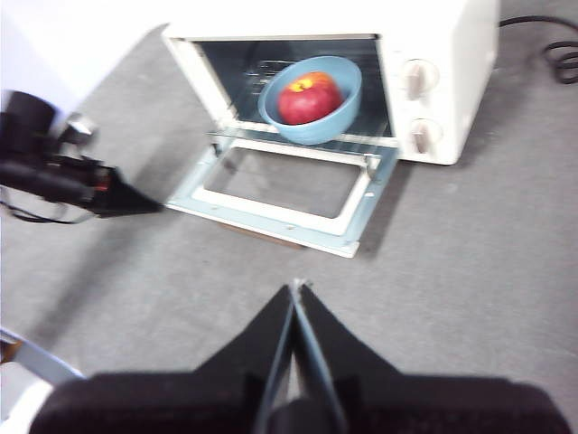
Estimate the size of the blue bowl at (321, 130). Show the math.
True span ~ 11.5 cm
Opposite edges: (280, 133), (351, 62)
Span in pixels = sqrt((351 - 280)**2 + (133 - 62)**2) = 100 px
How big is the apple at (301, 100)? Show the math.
True span ~ 7.1 cm
Opposite edges: (279, 112), (335, 84)
Span in pixels = sqrt((335 - 279)**2 + (112 - 84)**2) = 63 px
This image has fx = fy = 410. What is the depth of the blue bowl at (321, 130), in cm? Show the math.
Distance from the camera = focal length * true span / span in pixels = 410 * 11.5 / 100 = 47.1 cm
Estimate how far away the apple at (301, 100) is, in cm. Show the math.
Distance from the camera = focal length * true span / span in pixels = 410 * 7.1 / 63 = 46.2 cm
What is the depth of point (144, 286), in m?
0.556
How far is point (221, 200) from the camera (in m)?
0.548
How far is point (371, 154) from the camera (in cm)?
50.4
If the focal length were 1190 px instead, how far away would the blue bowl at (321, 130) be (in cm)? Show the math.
Distance from the camera = focal length * true span / span in pixels = 1190 * 11.5 / 100 = 136.8 cm
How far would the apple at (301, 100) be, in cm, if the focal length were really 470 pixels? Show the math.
Distance from the camera = focal length * true span / span in pixels = 470 * 7.1 / 63 = 53.0 cm
